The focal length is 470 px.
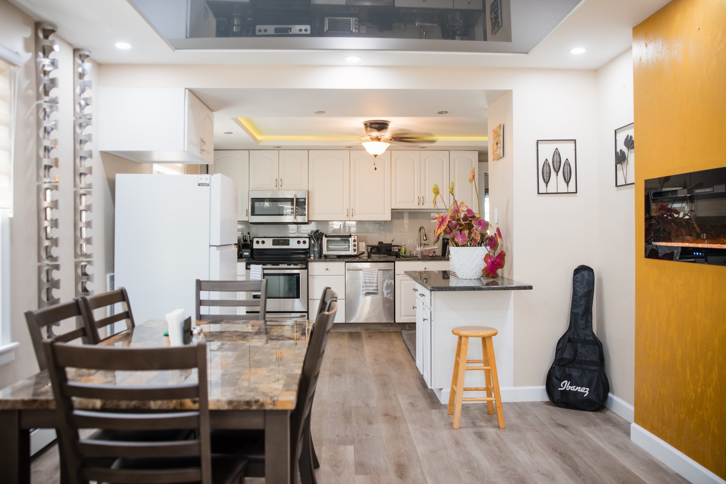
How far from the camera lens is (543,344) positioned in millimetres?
3314

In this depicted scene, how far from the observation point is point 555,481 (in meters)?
2.19

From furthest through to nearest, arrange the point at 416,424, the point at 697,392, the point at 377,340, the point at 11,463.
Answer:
the point at 377,340 > the point at 416,424 > the point at 697,392 > the point at 11,463

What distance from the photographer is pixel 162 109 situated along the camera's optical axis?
3.17 meters

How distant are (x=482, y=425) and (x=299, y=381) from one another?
6.00ft

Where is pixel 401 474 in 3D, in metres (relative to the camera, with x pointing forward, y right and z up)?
(2.27, 0.19, -1.13)

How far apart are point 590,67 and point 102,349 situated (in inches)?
135

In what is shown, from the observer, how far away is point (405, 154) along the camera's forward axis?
5984 mm

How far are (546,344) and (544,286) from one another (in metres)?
0.42

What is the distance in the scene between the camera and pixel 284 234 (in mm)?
6293

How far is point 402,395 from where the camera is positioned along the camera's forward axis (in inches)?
134

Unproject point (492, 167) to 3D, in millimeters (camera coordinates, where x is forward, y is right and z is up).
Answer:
(3803, 1053, 606)

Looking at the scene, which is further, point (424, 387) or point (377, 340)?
point (377, 340)

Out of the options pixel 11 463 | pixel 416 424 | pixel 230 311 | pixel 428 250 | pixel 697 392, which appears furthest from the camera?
pixel 428 250

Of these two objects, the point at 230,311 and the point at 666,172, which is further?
the point at 230,311

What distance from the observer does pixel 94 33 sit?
8.94ft

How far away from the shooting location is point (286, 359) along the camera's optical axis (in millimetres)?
1655

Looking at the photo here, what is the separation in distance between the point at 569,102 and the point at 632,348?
1.71m

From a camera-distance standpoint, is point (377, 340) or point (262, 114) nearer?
point (262, 114)

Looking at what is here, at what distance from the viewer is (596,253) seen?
10.8 feet

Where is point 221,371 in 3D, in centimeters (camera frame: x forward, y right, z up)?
(151, -46, -42)

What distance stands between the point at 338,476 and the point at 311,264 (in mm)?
3511

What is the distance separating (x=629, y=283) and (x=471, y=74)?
1.76 meters
